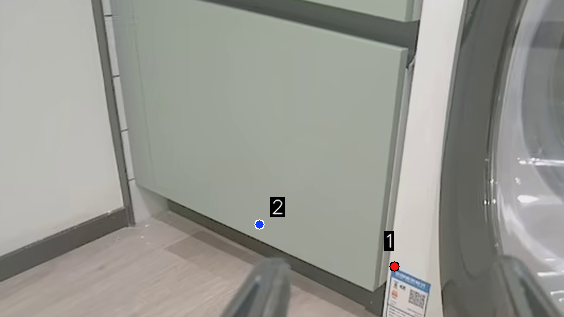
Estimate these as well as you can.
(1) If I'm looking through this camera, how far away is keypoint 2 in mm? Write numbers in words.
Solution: nine hundred forty-seven millimetres
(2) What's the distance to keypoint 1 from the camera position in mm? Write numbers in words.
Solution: seven hundred sixty-four millimetres
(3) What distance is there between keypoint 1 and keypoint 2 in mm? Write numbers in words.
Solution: two hundred seventy-six millimetres
